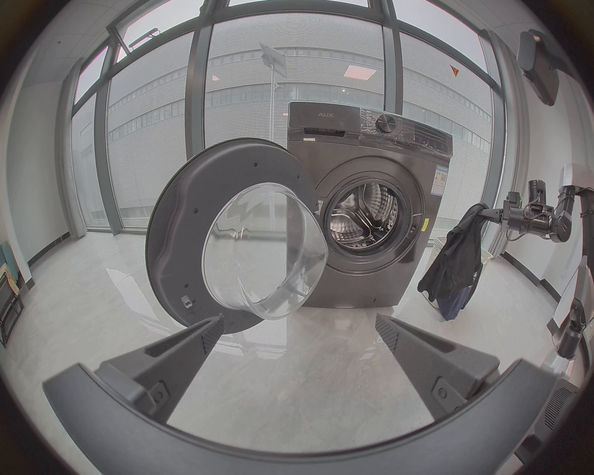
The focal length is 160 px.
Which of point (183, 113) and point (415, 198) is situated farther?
point (183, 113)

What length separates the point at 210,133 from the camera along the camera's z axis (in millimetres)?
1052

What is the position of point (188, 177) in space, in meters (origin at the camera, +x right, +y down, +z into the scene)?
(-0.149, -0.082, 0.186)

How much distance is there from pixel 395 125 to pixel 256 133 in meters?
1.024

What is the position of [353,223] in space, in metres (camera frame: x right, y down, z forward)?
(0.307, -0.074, 0.851)

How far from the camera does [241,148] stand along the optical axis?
23.0 centimetres

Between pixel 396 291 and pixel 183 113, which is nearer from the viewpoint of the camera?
pixel 396 291

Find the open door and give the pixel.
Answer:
(242, 234)

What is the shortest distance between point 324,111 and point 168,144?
130.5 cm

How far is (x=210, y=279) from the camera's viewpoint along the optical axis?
25.3 cm

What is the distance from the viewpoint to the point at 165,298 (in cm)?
20.0

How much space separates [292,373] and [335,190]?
0.659 meters

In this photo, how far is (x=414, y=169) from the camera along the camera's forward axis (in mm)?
437

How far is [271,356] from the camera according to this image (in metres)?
0.525

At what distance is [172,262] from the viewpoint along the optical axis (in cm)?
19.5

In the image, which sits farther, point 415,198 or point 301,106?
point 415,198

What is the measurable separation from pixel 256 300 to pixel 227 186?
284 millimetres

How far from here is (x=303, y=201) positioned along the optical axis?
0.412 metres
